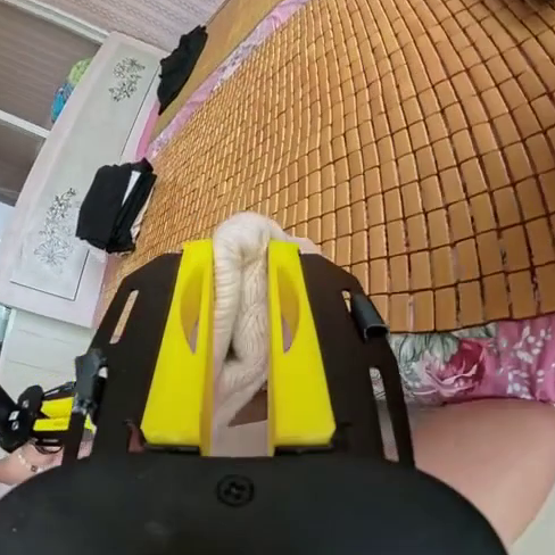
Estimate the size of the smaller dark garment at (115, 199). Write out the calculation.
Real size: about 31.1 cm
Edge pixels: (100, 249), (127, 164)
Apparent size = sqrt((127 - 100)^2 + (249 - 164)^2) = 89 px
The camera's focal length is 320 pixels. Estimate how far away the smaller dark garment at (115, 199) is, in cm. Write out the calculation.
Depth = focal length * real size / apparent size = 320 * 31.1 / 89 = 111.8 cm
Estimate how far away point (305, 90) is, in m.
0.55
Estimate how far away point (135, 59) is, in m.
1.82
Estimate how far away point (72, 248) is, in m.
1.41
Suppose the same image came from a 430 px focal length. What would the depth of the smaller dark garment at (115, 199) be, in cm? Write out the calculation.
Depth = focal length * real size / apparent size = 430 * 31.1 / 89 = 150.3 cm
